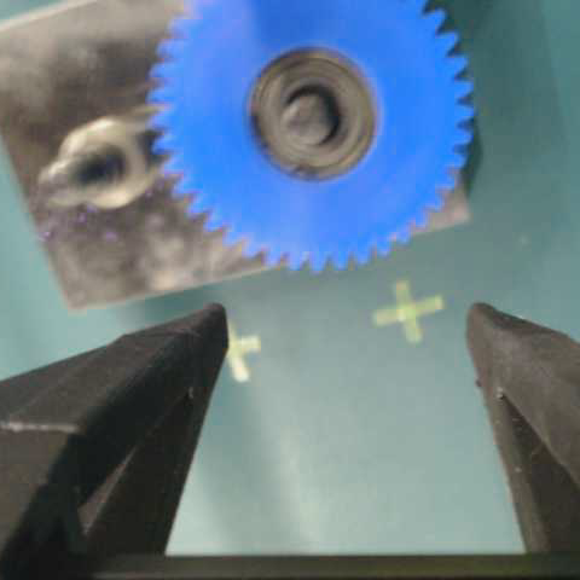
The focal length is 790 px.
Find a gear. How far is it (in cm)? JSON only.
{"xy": [322, 169], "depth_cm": 21.1}
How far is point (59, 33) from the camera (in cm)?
25.3
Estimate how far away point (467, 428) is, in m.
0.316
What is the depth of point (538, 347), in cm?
12.3
